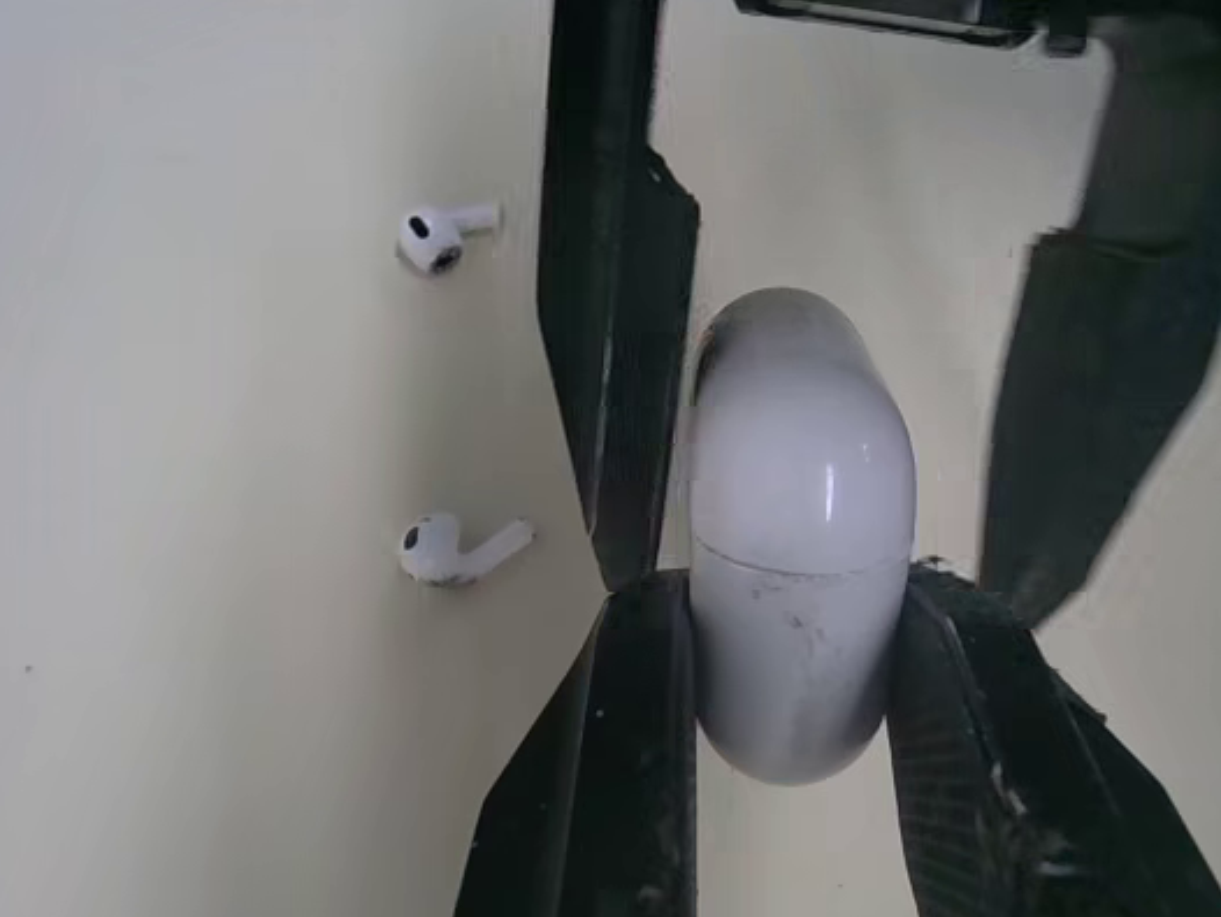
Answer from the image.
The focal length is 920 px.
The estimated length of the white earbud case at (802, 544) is five centimetres.
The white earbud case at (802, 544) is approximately two centimetres in width.
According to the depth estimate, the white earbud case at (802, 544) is eight centimetres from the camera.
